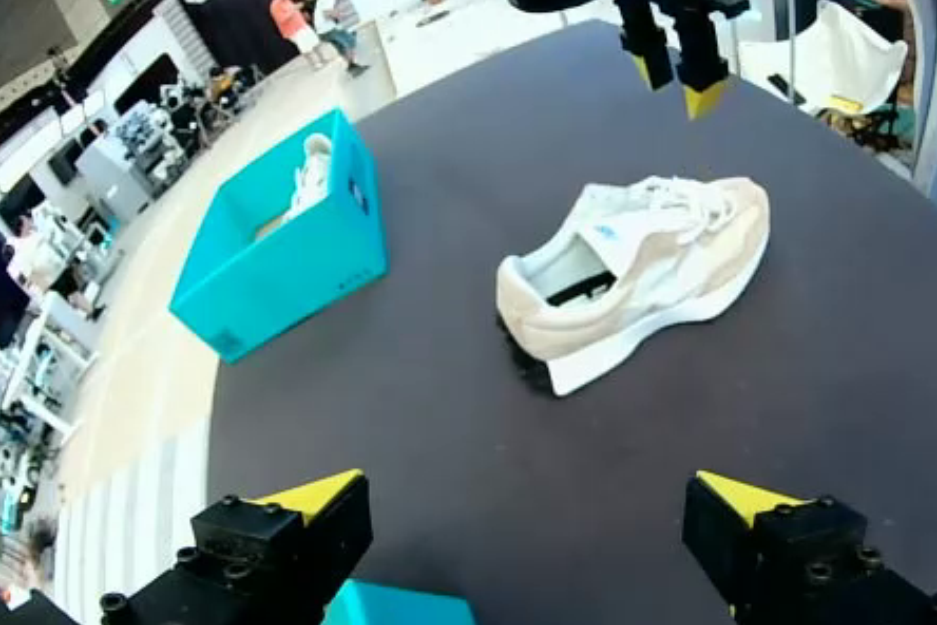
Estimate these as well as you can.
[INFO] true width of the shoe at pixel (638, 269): 14 cm
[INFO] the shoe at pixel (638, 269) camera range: 33 cm
